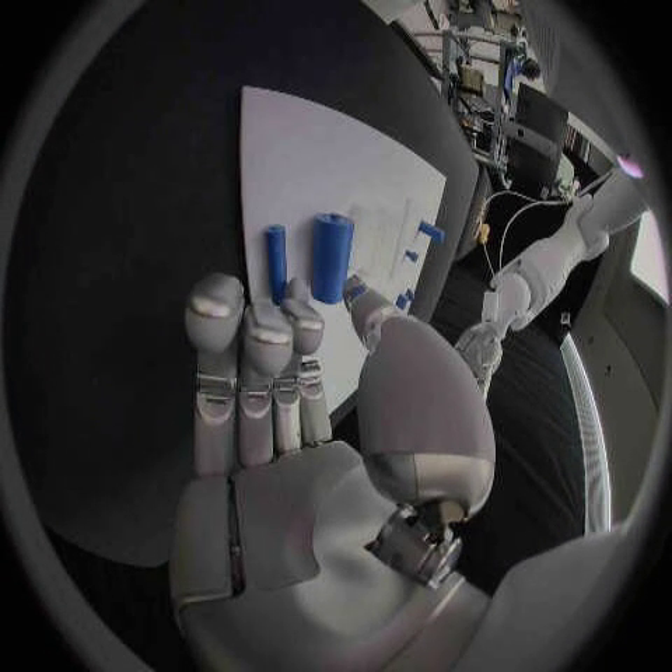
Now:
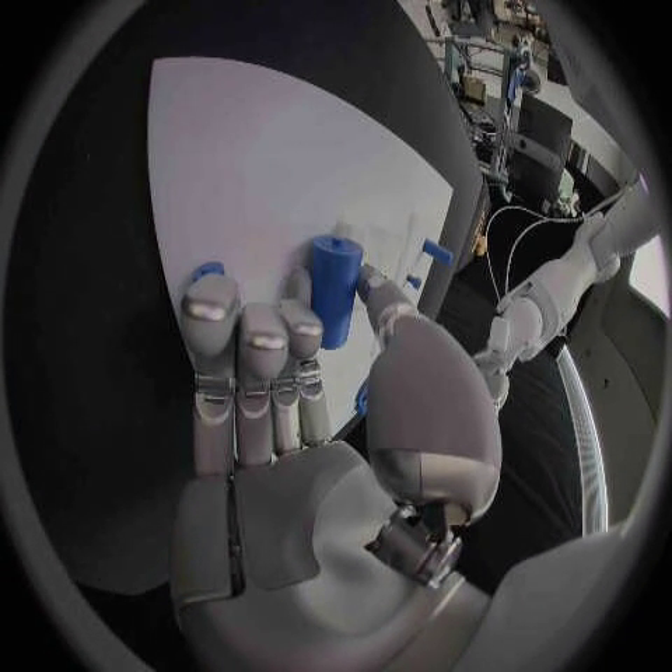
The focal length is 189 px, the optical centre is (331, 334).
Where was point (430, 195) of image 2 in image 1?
[425, 183]
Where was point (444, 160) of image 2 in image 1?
[436, 152]
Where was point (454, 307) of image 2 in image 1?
[454, 293]
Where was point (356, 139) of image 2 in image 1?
[363, 143]
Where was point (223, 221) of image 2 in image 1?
[279, 197]
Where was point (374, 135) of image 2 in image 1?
[376, 139]
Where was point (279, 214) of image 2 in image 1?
[313, 196]
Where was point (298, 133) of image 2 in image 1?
[326, 142]
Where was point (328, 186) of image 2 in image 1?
[344, 178]
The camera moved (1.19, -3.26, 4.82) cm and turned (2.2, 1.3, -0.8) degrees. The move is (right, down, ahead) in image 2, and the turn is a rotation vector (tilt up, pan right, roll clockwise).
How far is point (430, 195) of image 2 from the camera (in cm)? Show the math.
In image 1: (425, 183)
Lens distortion: too large to triangulate
Depth: about 20.8 cm
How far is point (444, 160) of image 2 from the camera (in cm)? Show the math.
In image 1: (436, 152)
Lens distortion: too large to triangulate
Depth: about 20.3 cm
